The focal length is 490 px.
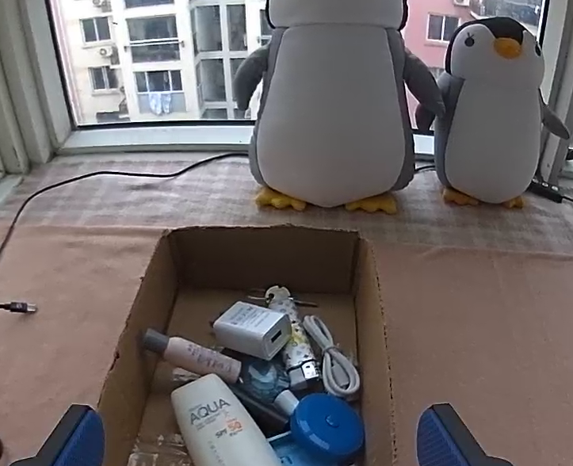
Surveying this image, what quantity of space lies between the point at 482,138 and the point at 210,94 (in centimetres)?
35.1

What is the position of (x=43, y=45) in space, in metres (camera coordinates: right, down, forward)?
(-0.316, -0.257, 0.560)

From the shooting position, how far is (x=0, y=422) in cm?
30.9

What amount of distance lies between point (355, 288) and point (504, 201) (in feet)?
0.842

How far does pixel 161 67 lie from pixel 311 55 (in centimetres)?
25.3

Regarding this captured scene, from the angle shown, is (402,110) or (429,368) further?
(402,110)

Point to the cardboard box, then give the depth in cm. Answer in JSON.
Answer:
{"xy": [382, 387], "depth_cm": 28.6}

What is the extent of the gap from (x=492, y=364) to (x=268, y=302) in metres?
0.194

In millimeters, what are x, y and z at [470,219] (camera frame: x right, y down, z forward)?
(206, -17, 520)

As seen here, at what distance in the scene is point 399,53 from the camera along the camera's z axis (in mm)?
462

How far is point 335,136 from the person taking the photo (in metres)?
0.482

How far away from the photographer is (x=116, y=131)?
25.78 inches

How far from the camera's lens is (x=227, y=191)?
562 millimetres

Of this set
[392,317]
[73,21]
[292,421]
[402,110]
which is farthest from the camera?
[73,21]

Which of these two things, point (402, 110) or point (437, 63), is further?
point (437, 63)

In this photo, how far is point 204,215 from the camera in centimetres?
52.3

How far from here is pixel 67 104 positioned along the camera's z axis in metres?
0.634

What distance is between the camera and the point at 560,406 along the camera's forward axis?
0.323 meters
